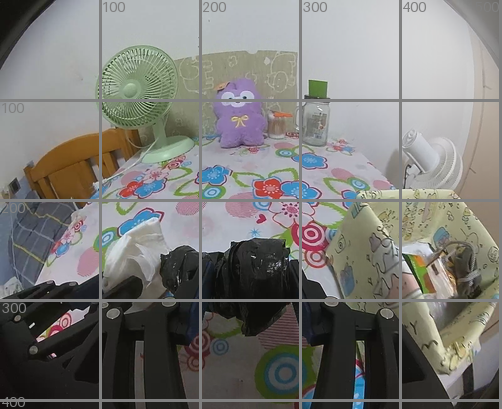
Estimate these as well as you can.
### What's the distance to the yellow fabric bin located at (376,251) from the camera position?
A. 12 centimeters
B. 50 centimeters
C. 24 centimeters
A

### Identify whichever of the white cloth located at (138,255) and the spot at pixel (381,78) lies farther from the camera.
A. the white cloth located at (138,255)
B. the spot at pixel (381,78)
B

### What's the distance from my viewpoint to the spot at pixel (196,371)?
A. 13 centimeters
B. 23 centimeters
A

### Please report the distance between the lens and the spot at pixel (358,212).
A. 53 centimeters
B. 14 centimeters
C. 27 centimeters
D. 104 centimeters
B

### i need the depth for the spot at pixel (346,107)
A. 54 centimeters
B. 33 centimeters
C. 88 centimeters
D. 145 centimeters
A

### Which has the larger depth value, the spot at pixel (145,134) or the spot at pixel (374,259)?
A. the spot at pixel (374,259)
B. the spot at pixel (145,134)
B

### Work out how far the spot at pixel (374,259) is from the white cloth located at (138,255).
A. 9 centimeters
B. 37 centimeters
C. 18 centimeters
C

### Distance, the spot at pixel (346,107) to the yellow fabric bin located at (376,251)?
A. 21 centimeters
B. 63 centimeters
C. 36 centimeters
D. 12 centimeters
B

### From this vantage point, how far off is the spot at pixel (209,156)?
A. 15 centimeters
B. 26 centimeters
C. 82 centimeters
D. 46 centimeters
D

